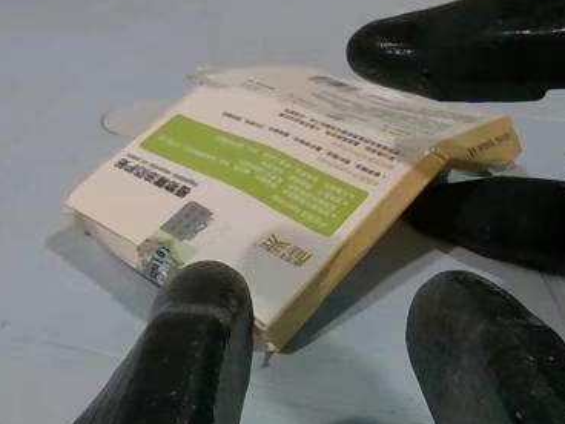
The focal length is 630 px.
Tell me how far into the scene the spot at pixel x=392, y=183 sits, measured from the camera. 7.8 inches
Tell me how far into the scene the spot at pixel x=453, y=294 sits, measured from the camera. 3.6 inches
Tell me how far into the scene the spot at pixel x=60, y=324 sits, measured from the camera. 7.4 inches
Tell me how far into the scene the spot at pixel x=100, y=31 sits, measured from the camera. 18.5 inches
Tell me how far into the scene the spot at pixel x=66, y=380 sits, measured from the camera. 6.6 inches
Tell me how far into the scene the spot at pixel x=473, y=395 sits, measured from the camera. 3.0 inches
What's the camera's distance to the spot at pixel x=301, y=277? 6.9 inches
